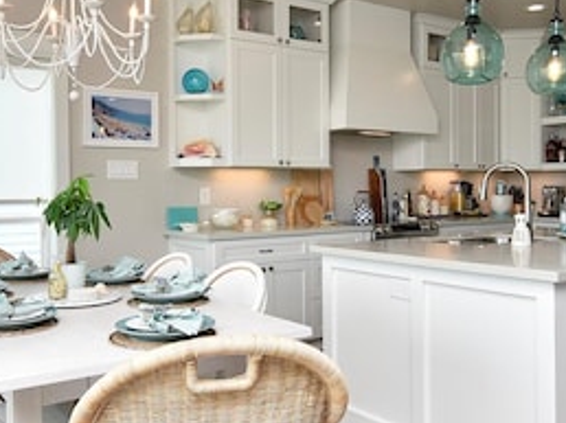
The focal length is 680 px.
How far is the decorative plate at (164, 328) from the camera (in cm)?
175.3
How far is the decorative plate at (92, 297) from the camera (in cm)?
234.4
